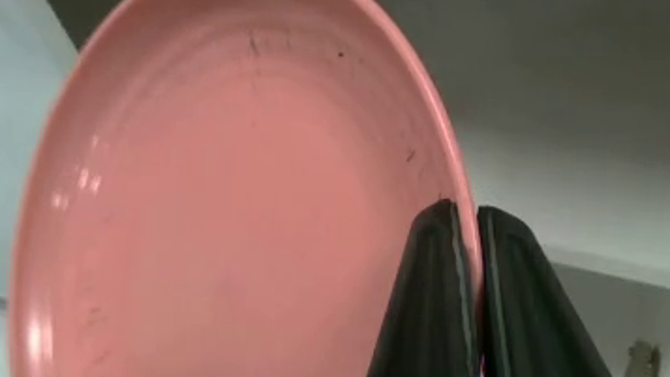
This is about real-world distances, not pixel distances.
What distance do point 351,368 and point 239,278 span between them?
0.167ft

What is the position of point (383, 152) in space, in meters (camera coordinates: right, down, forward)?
(0.013, -0.009, 0.161)

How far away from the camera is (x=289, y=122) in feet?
0.605

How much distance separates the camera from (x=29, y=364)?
0.235m

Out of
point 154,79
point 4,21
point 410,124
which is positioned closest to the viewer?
point 410,124

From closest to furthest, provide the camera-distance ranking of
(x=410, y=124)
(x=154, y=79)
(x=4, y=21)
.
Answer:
1. (x=410, y=124)
2. (x=154, y=79)
3. (x=4, y=21)

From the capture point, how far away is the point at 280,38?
18.2cm

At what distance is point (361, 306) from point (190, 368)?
7.3 cm

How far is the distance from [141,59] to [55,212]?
71 mm

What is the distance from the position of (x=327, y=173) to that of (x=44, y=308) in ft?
0.439

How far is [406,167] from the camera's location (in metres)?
0.156

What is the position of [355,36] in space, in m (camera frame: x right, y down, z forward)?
(0.006, -0.039, 0.163)

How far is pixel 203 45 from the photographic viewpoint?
0.200 metres

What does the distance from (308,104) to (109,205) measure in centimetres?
9.5

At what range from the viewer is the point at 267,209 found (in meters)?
0.190

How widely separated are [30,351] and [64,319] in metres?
0.016

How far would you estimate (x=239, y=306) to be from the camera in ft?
0.638

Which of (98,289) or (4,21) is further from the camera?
(4,21)

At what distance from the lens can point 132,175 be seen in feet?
0.739

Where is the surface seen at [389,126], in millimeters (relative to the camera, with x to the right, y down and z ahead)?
(14, -16, 159)

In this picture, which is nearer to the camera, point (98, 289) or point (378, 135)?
point (378, 135)

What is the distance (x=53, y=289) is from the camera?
0.791ft

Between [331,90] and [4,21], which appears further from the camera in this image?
[4,21]
